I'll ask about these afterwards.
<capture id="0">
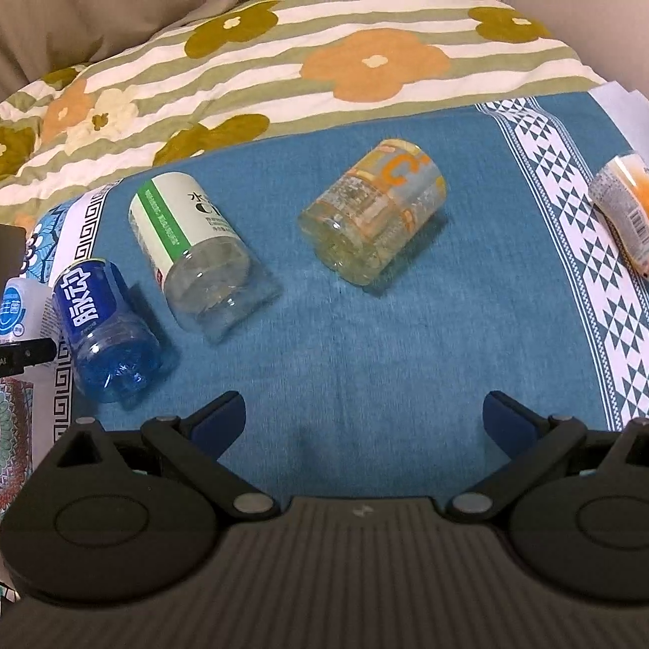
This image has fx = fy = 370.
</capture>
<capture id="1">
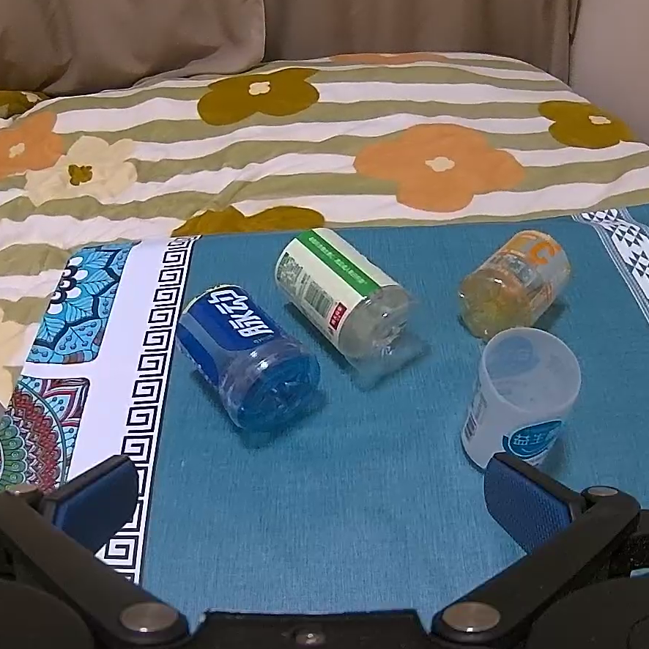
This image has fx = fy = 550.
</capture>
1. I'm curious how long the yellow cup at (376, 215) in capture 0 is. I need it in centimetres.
roughly 9.4 centimetres
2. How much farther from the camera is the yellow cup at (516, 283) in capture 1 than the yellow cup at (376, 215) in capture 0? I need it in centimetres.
15.6 centimetres
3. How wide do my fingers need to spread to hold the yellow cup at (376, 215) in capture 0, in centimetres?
roughly 5.7 centimetres
